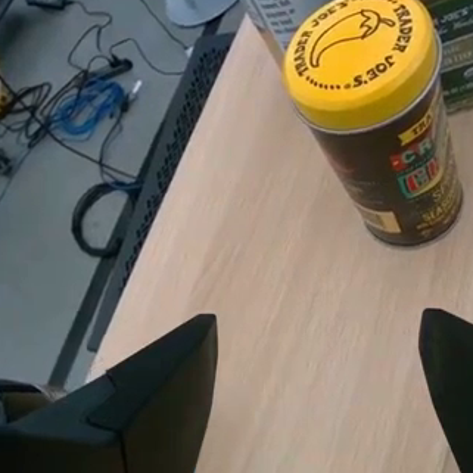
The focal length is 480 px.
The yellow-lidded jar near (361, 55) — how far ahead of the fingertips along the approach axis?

0.056 meters

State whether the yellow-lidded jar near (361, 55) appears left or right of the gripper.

right

